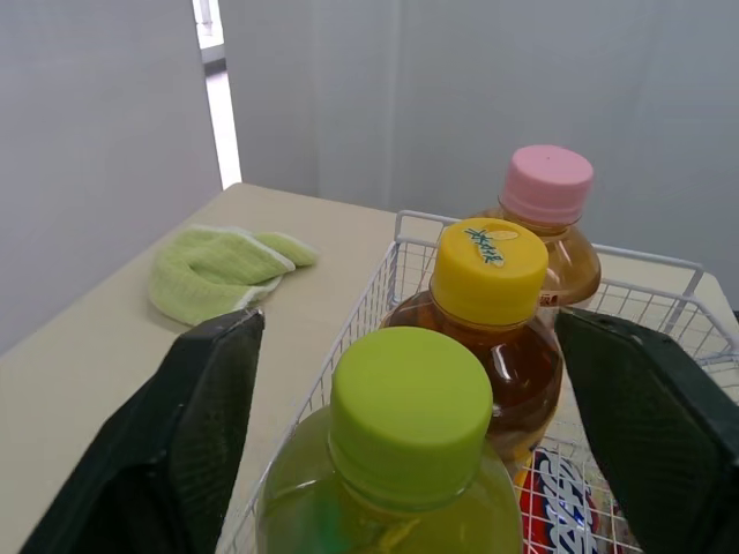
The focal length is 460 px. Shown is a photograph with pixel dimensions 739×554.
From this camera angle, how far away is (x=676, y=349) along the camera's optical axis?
2.82 inches

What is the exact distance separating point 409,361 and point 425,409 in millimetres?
11

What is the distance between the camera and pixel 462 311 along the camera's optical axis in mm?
126

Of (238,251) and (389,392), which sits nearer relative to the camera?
(389,392)

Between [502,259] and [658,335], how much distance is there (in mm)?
50

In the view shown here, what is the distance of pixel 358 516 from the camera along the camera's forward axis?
0.084 m

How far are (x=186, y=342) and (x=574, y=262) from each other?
15.0cm

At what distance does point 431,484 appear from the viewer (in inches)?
2.91

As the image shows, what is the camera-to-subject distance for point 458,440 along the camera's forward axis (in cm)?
7.1

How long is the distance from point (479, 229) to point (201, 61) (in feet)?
2.529

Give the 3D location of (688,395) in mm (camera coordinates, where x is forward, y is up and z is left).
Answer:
(63, -16, -45)

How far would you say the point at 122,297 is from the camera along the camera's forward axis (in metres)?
0.571

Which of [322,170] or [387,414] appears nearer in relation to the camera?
[387,414]

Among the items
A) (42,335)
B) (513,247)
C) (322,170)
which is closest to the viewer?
(513,247)

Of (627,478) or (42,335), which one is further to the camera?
(42,335)

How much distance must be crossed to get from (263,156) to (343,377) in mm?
882

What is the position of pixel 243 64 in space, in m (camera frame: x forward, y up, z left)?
(0.805, 0.388, 0.232)

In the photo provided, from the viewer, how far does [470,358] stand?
8.4 cm

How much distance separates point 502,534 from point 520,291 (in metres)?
0.057

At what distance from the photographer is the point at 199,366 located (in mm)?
69

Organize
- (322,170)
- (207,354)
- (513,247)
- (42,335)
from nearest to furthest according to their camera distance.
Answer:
(207,354) → (513,247) → (42,335) → (322,170)

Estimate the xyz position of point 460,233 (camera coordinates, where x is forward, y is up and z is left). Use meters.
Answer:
(0.132, 0.013, -0.026)

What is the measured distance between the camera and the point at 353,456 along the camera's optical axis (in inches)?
2.96
